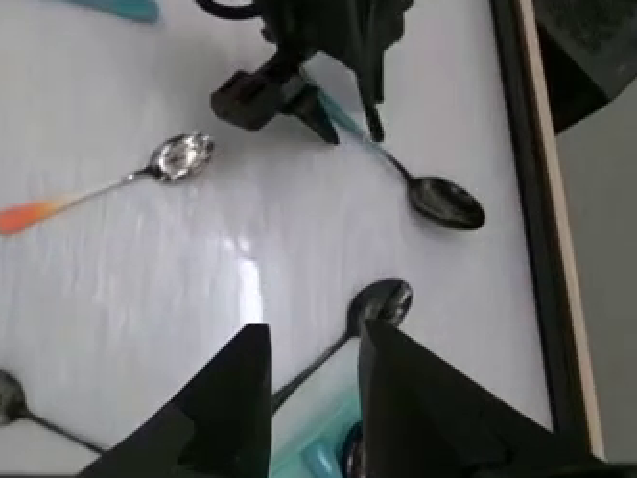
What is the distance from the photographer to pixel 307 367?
0.467 metres

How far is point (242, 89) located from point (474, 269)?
24.0 centimetres

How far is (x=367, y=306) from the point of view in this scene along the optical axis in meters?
0.480

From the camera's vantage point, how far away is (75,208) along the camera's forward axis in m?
0.446

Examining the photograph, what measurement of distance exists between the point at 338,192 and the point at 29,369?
270 millimetres

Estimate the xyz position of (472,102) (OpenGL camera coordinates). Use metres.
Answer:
(0.134, 0.120, -0.569)

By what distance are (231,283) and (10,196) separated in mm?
175

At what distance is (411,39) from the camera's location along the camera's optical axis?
0.569 metres

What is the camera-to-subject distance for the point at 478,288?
52.4cm

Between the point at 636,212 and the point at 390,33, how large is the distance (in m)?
1.446

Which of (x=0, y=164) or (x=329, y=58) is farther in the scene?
(x=329, y=58)

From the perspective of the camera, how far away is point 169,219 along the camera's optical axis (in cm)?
46.4

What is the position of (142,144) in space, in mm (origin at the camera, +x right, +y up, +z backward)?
(-138, 73, -473)

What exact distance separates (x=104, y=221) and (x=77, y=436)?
154mm

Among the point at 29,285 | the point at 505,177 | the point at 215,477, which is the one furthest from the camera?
the point at 505,177

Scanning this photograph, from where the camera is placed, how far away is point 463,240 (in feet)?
1.744

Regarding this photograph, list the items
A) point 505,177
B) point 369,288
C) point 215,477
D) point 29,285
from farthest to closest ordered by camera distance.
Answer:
point 505,177 > point 369,288 > point 29,285 > point 215,477

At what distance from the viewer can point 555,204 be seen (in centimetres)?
55.1

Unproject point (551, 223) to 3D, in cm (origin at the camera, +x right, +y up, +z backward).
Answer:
(19.3, 1.3, -54.7)

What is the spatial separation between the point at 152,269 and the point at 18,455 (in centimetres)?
15.6

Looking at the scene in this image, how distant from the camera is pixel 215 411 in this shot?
7.1 cm

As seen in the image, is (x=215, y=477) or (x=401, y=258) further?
(x=401, y=258)
